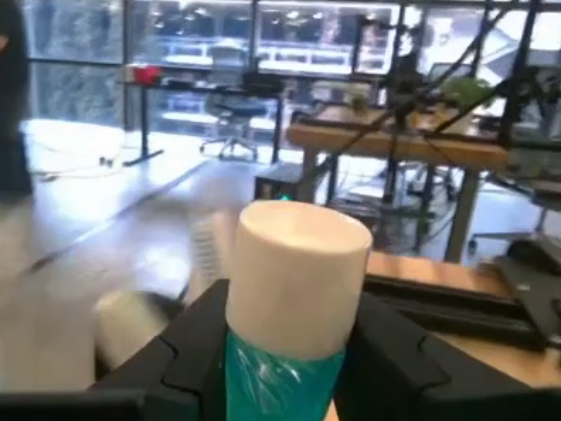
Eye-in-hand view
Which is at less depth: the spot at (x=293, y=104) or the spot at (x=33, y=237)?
the spot at (x=33, y=237)
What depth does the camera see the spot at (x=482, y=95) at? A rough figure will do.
6 feet
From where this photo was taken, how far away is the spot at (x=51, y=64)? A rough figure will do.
16 feet
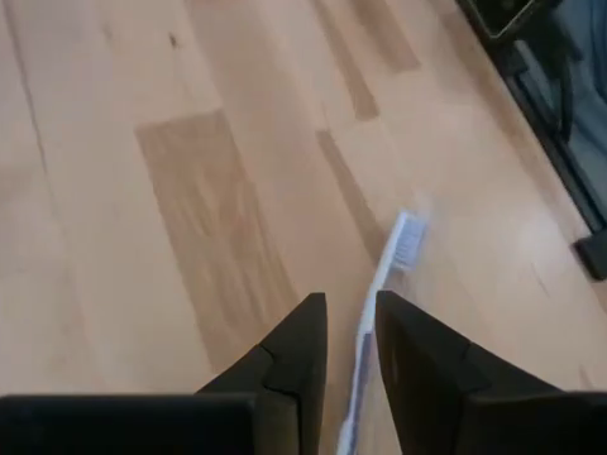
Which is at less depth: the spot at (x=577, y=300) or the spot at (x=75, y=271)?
the spot at (x=75, y=271)
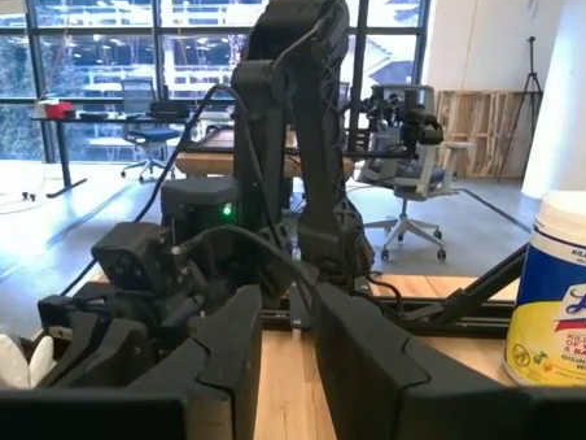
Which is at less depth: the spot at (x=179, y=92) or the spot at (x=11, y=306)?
the spot at (x=11, y=306)
